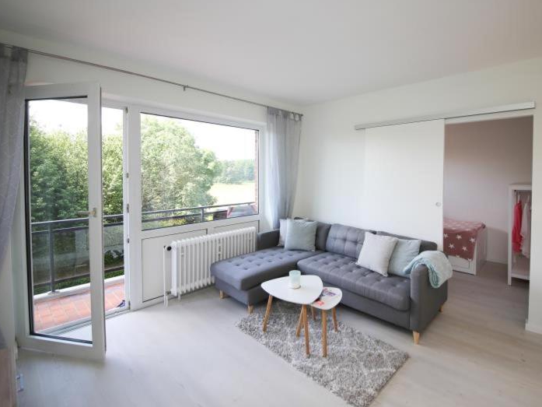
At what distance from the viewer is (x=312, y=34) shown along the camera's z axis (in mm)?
1980

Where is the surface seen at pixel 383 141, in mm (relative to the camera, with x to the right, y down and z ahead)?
(1502, -828, 3291)

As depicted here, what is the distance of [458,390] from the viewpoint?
1.80 m

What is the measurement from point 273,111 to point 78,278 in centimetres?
285

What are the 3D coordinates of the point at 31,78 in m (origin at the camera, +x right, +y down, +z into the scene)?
(-1.90, -1.04, 2.44)

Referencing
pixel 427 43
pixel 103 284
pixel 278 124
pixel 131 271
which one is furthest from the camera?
pixel 278 124

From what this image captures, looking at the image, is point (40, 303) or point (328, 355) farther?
point (40, 303)

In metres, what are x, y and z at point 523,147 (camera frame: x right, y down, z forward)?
(3.89, -0.86, 3.54)

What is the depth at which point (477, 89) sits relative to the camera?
2.44m

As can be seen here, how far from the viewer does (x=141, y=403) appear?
2009 millimetres

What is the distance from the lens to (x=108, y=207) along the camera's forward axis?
3154mm

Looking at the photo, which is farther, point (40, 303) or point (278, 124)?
point (278, 124)

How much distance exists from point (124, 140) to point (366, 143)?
2.88 m

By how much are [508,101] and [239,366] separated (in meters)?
3.40

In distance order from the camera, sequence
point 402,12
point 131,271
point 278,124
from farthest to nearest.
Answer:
point 278,124, point 131,271, point 402,12

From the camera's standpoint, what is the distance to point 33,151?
2.46 meters

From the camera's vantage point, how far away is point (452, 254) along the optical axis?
3.75m

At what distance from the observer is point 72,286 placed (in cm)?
267

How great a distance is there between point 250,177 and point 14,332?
8.99ft

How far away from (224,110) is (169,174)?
104cm

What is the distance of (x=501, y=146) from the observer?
377 cm

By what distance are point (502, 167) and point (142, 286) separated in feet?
17.4

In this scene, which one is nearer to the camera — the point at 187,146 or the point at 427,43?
the point at 427,43
